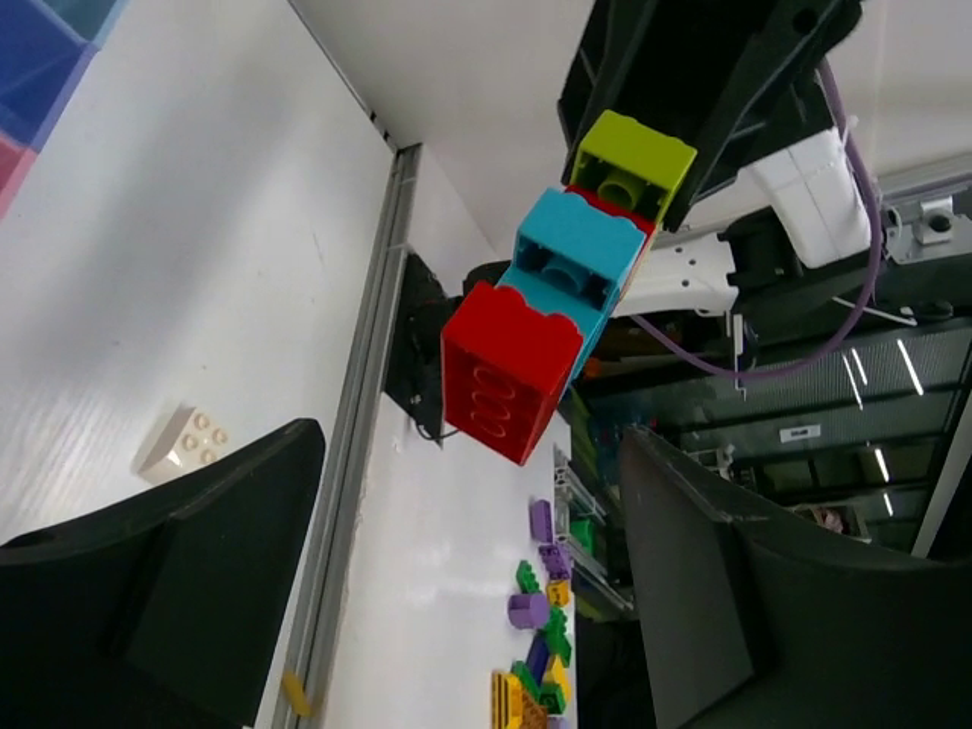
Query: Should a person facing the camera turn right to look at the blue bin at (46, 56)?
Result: yes
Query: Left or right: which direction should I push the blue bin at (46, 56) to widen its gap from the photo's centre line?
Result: left
